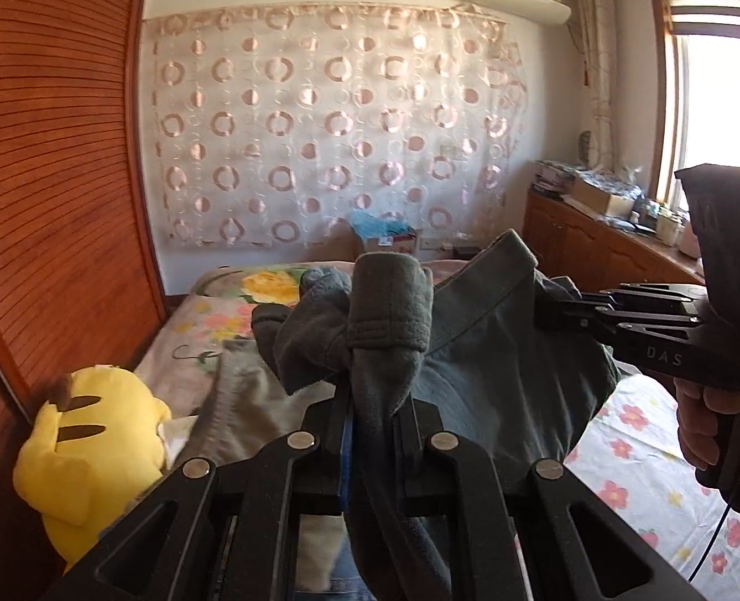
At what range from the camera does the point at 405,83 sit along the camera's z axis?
63.43 inches

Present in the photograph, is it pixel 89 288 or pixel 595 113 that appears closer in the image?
pixel 89 288

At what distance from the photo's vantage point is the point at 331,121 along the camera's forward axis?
5.445ft

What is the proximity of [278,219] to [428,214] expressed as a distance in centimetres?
87.6

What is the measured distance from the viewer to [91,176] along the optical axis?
1.917 feet

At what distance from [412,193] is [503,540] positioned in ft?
6.57

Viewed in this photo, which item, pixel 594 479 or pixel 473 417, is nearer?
pixel 473 417

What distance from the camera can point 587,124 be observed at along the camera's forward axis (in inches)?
66.45

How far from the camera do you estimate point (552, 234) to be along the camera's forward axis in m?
1.86

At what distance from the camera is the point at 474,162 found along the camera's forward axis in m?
1.85

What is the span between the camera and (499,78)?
5.335 ft

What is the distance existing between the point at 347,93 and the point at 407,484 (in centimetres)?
192.0

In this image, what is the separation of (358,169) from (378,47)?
0.73 meters

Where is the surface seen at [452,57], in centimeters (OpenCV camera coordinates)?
(47.0, -138.3, 155.0)

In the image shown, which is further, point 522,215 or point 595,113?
point 522,215

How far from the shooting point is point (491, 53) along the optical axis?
60.83 inches

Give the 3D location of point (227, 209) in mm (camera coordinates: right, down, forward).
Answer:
(-810, -515, 1780)

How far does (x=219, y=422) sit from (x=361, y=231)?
5.564ft

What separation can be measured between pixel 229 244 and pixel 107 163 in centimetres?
123.8

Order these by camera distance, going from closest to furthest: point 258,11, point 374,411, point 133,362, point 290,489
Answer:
1. point 290,489
2. point 374,411
3. point 133,362
4. point 258,11

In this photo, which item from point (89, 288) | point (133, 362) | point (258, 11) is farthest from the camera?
point (258, 11)

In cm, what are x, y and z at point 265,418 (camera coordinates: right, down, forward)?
(-7.5, 8.5, 22.7)

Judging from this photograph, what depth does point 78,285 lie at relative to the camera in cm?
56.3
